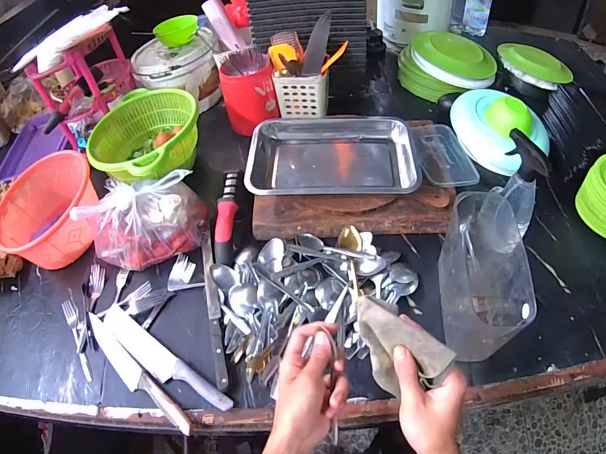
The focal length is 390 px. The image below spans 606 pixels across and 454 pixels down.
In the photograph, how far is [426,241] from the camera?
660mm

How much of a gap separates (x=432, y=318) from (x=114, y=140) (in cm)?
75.7

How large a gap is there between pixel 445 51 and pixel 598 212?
0.53 m

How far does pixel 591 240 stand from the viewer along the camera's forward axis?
0.64 metres

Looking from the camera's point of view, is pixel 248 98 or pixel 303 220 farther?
pixel 248 98

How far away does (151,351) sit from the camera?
567mm

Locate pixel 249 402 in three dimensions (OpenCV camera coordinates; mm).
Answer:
(-80, 257, 523)

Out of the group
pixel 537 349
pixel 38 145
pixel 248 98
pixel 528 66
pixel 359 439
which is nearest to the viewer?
pixel 537 349

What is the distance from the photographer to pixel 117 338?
588 mm

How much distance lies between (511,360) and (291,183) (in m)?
0.48

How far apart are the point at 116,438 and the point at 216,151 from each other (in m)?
0.94

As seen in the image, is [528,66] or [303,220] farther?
[528,66]

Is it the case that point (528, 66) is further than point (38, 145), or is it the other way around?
point (38, 145)

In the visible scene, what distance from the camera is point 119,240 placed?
2.034 feet

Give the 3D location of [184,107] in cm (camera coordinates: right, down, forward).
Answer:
(-26.6, -27.6, 82.1)

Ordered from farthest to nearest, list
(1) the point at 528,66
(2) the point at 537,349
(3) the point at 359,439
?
(3) the point at 359,439 → (1) the point at 528,66 → (2) the point at 537,349

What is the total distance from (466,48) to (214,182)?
2.367ft

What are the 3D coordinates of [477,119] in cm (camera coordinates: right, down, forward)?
(37.2, -24.0, 75.2)

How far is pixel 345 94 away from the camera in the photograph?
3.059 feet

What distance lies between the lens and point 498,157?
0.72 meters

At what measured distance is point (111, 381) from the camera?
547 millimetres

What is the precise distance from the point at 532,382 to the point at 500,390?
0.06 m

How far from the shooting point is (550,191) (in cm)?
70.8
